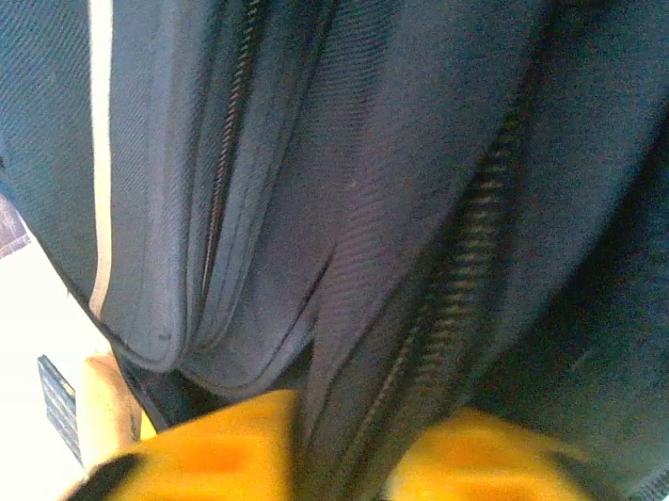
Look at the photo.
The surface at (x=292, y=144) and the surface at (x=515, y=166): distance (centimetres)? 4.9 cm
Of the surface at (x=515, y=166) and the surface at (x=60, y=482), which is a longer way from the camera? the surface at (x=60, y=482)
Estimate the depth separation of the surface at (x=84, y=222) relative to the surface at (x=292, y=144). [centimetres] 4.8 cm
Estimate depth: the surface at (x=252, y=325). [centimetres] 11.7 cm
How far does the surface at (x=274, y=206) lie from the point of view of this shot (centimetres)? 10.2 cm
